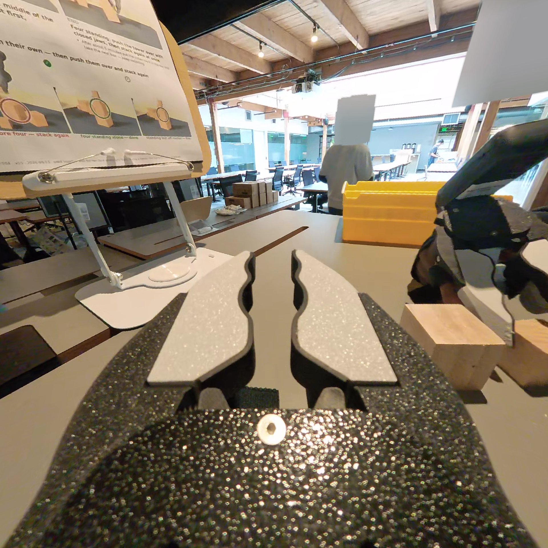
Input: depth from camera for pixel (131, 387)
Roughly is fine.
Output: Roughly 6 centimetres from the viewpoint.
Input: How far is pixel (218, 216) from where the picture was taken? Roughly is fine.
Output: Somewhere near 247 centimetres.
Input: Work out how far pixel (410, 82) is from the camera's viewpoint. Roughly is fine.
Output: 494 centimetres from the camera.
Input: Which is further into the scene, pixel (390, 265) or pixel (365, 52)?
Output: Pixel (365, 52) is the more distant one.
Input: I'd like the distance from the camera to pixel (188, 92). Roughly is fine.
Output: Pixel (188, 92) sits about 40 centimetres away.
